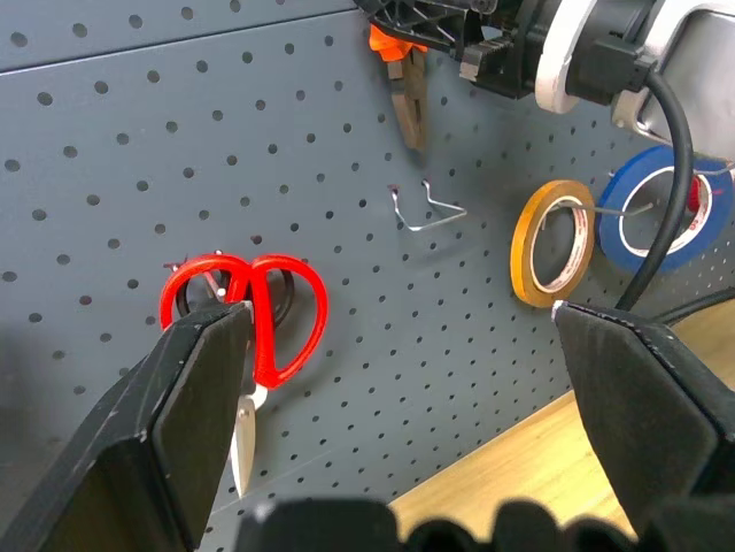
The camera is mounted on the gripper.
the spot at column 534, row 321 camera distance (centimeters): 39
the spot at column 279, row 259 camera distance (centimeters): 23
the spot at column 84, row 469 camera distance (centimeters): 6
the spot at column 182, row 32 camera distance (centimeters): 21
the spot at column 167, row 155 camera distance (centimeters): 22
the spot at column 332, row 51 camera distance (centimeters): 24
